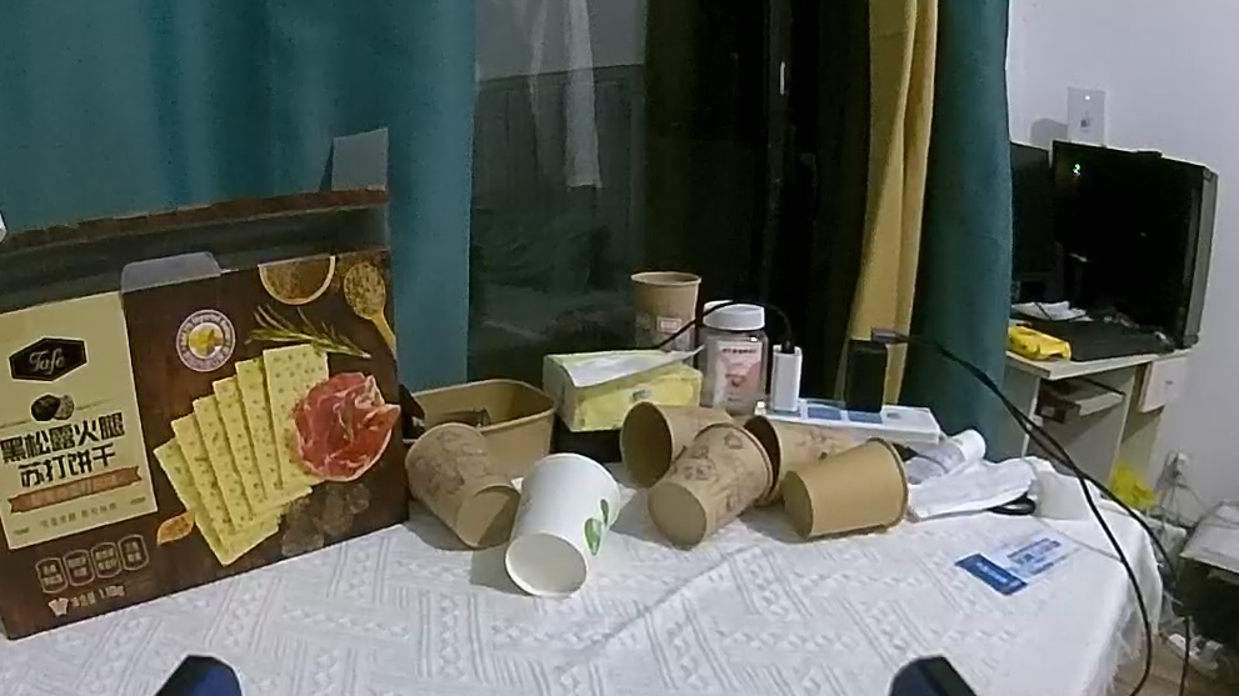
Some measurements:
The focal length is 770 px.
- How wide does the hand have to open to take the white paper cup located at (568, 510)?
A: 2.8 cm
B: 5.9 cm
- B: 5.9 cm
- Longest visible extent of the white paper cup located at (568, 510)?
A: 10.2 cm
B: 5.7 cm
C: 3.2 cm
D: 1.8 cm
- A: 10.2 cm
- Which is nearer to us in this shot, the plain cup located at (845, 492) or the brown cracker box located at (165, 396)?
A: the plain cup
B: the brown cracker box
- B: the brown cracker box
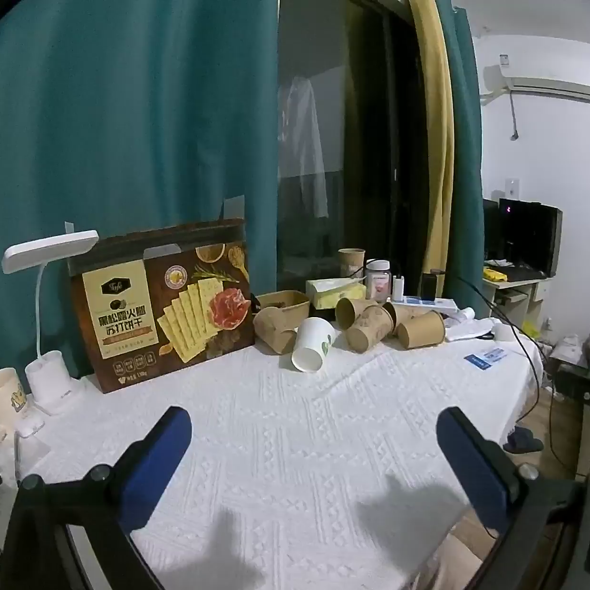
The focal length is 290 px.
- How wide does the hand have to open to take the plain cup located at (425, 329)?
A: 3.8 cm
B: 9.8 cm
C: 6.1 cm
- C: 6.1 cm
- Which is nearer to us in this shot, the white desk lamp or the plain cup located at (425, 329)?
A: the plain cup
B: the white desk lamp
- B: the white desk lamp
